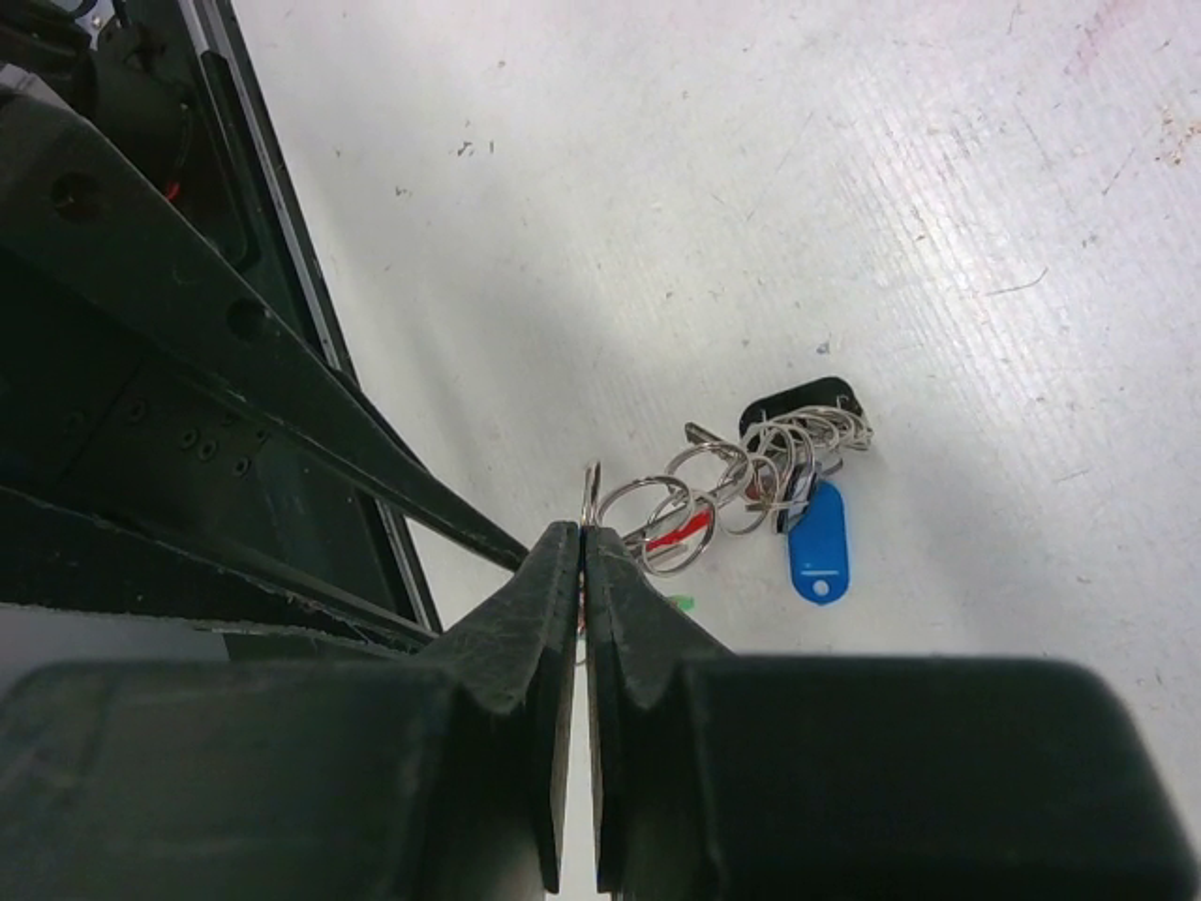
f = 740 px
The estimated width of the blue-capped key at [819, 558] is 1 in.
